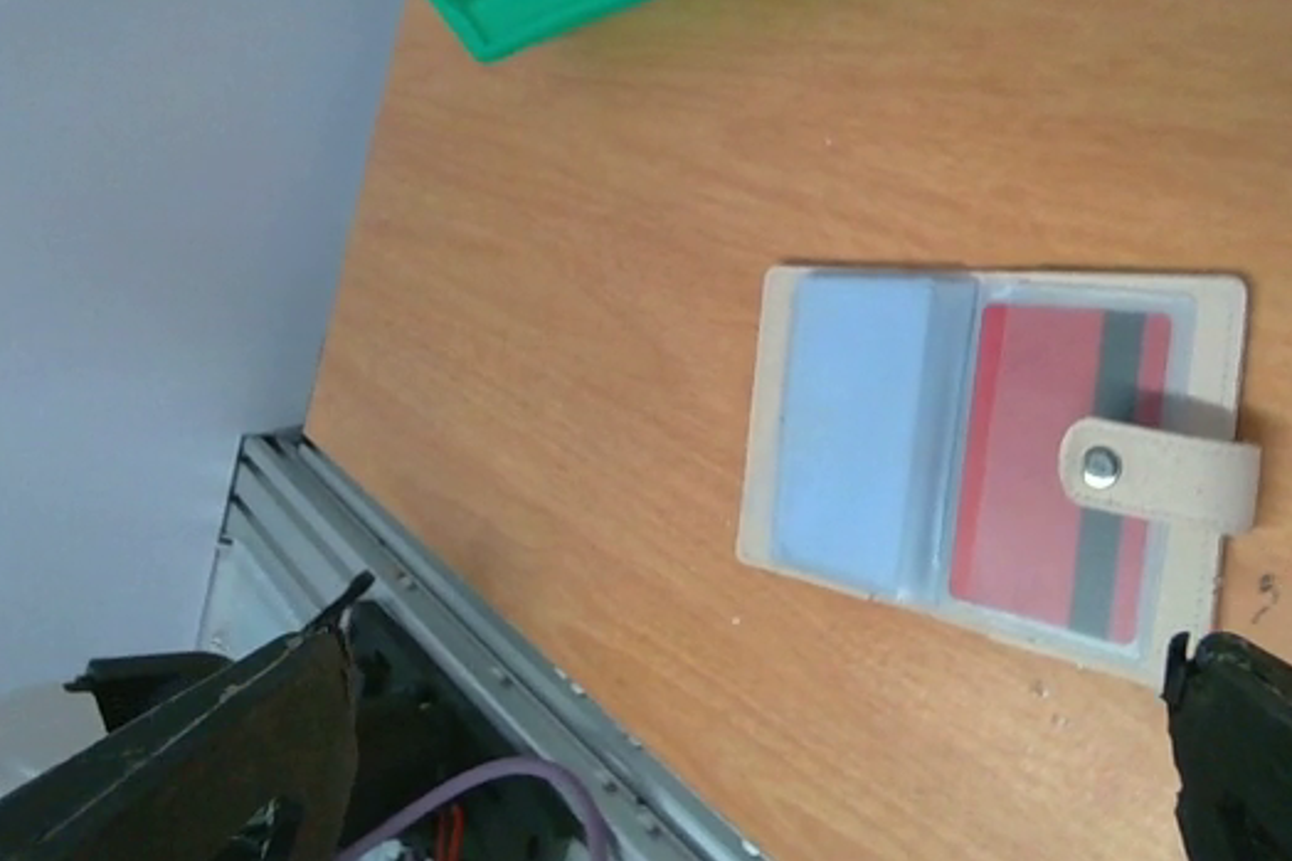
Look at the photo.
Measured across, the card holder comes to 0.102 metres.
